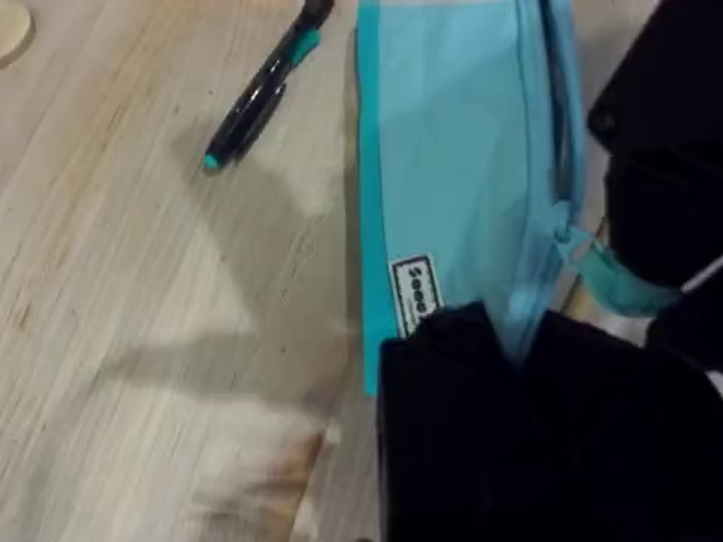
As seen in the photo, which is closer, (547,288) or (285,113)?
(547,288)

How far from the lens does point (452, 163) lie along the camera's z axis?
0.167 metres

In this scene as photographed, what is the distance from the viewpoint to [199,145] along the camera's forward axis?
27.6cm

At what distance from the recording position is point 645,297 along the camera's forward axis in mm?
155

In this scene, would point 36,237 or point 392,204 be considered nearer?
point 392,204

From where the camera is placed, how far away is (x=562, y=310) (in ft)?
0.877

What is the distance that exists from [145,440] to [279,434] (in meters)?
0.058

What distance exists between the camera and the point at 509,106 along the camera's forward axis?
0.153 m

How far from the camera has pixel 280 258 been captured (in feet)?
0.871

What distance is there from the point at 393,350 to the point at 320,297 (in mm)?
139

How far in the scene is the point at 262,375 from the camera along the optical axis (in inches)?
9.92

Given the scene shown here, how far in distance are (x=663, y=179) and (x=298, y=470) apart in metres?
0.184

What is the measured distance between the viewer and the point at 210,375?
25.0cm

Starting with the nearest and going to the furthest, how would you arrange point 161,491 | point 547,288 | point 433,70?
1. point 547,288
2. point 433,70
3. point 161,491

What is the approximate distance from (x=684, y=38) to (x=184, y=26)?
24.5cm

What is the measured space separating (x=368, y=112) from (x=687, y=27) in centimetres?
14.3

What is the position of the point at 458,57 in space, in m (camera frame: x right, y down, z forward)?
(0.029, -0.065, 0.167)

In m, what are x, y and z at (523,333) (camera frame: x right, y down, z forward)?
(0.042, 0.016, 0.143)

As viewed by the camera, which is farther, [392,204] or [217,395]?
[217,395]

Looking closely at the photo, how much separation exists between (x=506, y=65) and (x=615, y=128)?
3.6cm

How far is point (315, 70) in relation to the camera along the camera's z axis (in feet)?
0.952

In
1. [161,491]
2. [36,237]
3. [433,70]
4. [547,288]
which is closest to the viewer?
[547,288]

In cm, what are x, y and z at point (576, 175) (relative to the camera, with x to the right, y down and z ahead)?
(5.7, -2.5, 14.4)
